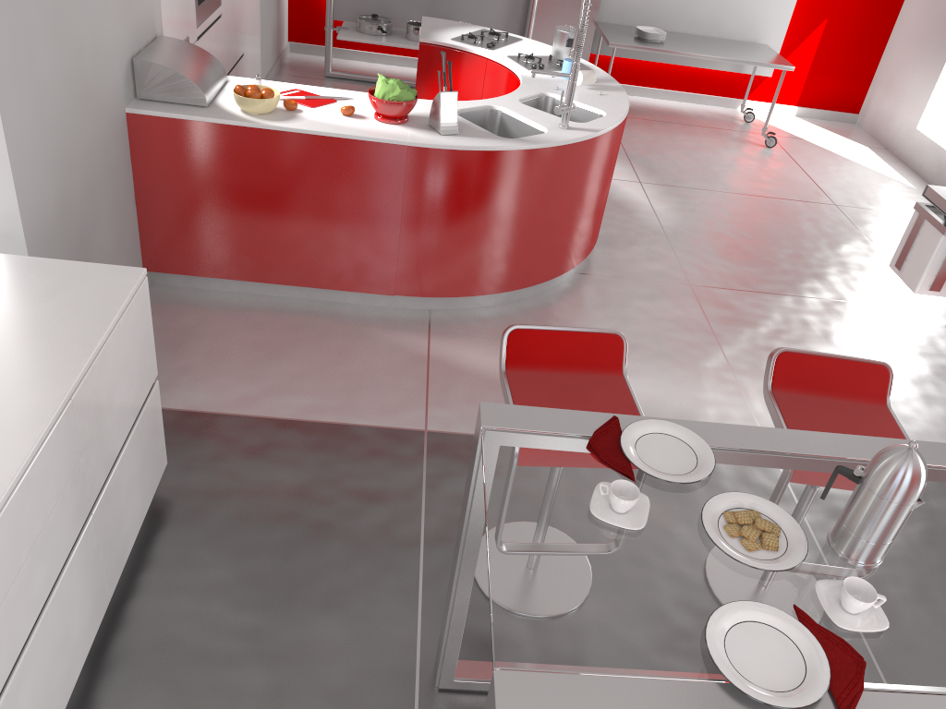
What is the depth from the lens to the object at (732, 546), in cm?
167.1
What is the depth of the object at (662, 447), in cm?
184.6
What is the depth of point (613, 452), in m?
1.83
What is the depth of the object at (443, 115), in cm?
371.3
